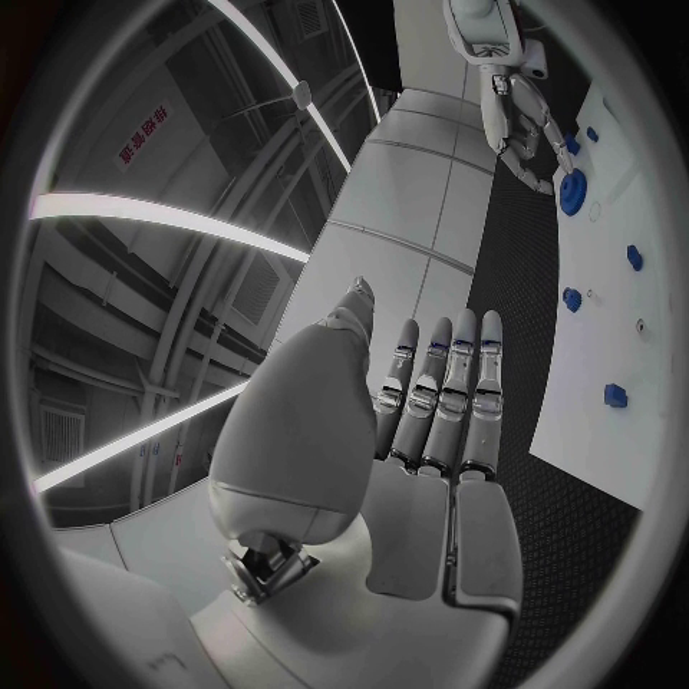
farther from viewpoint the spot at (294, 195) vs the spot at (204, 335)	the spot at (294, 195)
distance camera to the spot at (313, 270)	4.7 feet
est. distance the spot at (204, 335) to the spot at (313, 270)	6.2 feet
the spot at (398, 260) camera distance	4.1 feet
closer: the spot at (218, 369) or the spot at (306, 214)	the spot at (218, 369)
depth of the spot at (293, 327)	4.4 feet
